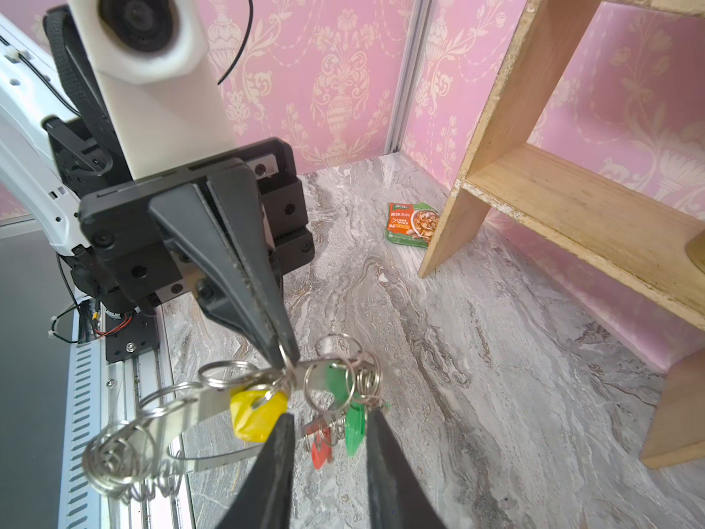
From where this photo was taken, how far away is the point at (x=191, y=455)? 36.5 cm.
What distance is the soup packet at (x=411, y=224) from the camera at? 68.8 cm.
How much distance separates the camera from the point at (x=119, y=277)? 12.9 cm.
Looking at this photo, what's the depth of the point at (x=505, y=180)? 45.8 cm.
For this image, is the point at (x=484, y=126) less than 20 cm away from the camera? No.
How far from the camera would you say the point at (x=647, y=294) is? 34.9 cm.
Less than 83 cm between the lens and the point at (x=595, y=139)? Yes.
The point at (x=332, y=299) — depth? 54.6 cm.
